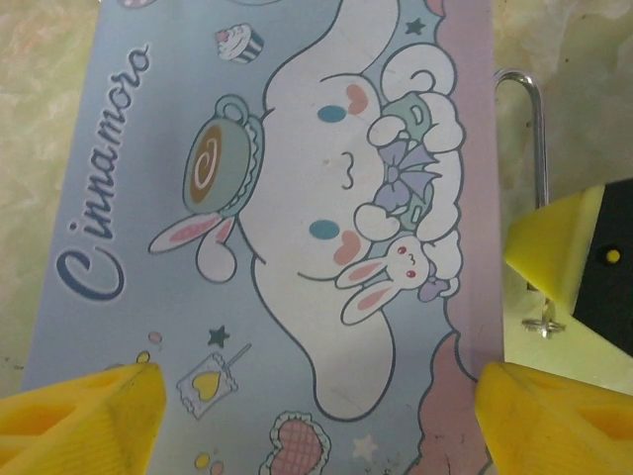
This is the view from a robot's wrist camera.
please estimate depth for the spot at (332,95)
I'd say 13.0 cm.
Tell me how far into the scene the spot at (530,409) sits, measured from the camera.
The spot at (530,409) sits about 7.4 cm away.
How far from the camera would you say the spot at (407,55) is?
About 12.7 cm.
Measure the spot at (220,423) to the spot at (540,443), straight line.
Close to 8.4 cm.
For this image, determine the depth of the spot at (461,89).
Roughly 12.2 cm from the viewpoint.
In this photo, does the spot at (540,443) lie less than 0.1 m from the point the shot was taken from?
Yes.
